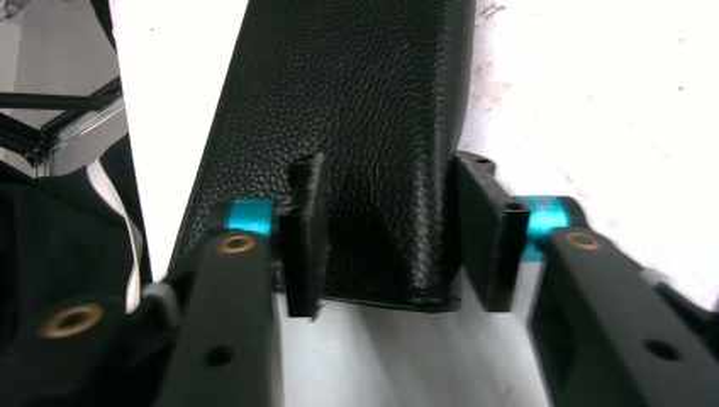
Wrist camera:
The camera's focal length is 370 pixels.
What distance is the case at 356,102 from the camera at, in metres? Number only.

0.105

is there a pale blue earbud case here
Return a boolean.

false

Looking at this photo, would you say pixel 614,214 is nearer to the camera than pixel 97,263? Return a boolean.

true

What is the depth value of pixel 543,197, in metres? Number only.

0.081

